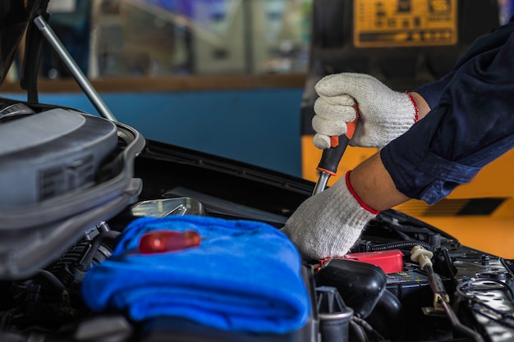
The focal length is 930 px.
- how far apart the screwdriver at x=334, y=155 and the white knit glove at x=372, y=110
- ~0.09 m
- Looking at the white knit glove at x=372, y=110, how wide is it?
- ~0.10 m
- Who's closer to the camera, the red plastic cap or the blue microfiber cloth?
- The blue microfiber cloth
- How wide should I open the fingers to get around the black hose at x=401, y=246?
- ~0.01 m
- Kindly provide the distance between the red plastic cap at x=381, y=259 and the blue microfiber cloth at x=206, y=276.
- ~0.36 m
